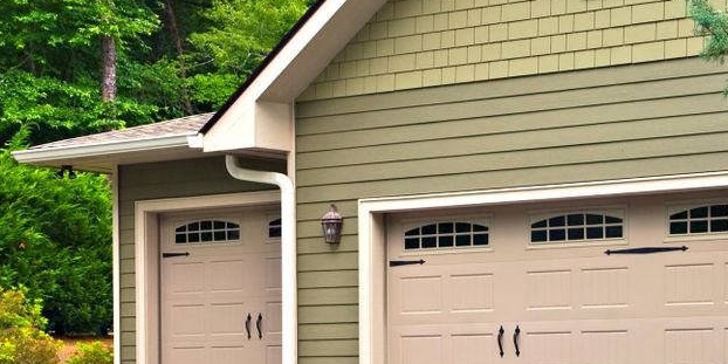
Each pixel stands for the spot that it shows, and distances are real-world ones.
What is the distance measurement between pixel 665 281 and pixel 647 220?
471 mm

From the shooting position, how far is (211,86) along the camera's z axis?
30414mm

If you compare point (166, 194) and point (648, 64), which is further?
point (166, 194)

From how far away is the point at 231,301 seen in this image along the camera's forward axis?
14.0 metres

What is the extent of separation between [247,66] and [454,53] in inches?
695

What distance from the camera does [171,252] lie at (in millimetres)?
14376

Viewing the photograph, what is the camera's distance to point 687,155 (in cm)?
1104

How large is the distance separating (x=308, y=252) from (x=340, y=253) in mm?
302

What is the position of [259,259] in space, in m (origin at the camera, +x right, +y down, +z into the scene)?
(-0.93, 0.69, 13.78)

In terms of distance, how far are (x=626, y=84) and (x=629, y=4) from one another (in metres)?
0.60

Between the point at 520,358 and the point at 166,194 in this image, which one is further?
the point at 166,194

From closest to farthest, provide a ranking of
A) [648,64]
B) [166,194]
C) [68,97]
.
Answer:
[648,64], [166,194], [68,97]

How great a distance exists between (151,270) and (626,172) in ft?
16.5

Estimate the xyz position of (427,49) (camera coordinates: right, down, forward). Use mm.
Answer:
(509, -1056, 12389)

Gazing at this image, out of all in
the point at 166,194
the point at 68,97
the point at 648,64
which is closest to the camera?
the point at 648,64

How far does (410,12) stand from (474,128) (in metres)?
1.12

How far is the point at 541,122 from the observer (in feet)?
38.6

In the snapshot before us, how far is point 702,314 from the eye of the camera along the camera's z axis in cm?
1119

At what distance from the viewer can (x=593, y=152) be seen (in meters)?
11.5

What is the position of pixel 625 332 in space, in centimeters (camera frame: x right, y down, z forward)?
(195, 112, 1152)

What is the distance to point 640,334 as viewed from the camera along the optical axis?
11451 mm

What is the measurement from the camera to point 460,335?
12.3m
